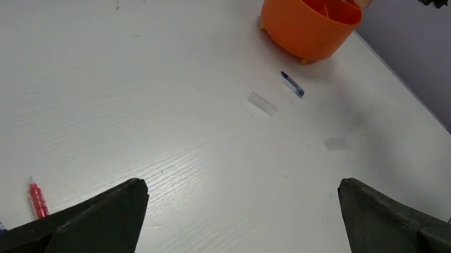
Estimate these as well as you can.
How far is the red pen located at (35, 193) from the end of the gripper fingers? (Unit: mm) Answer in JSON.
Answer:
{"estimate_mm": 210}
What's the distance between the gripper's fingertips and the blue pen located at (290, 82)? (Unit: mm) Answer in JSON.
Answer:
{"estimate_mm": 372}
